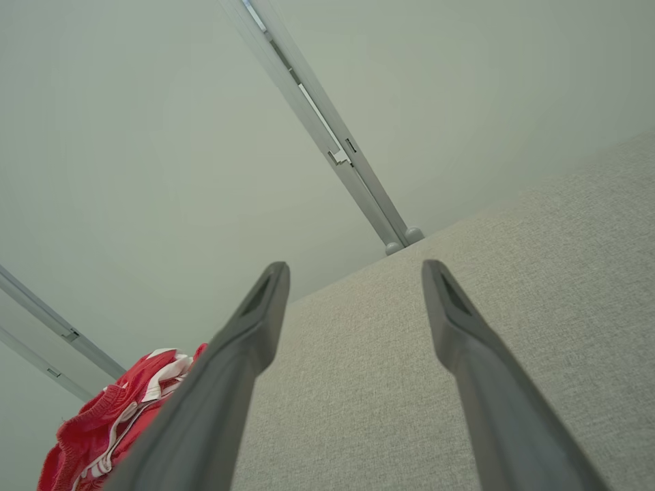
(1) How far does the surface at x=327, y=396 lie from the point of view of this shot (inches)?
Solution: Roughly 12.3 inches.
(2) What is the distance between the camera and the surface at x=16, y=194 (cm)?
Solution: Its depth is about 84.3 centimeters.
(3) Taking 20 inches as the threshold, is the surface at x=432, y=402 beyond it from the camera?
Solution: no
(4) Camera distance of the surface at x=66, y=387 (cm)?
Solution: I'd say 94.5 centimeters.
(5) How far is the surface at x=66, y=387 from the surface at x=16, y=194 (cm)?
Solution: Just about 52.9 centimeters.
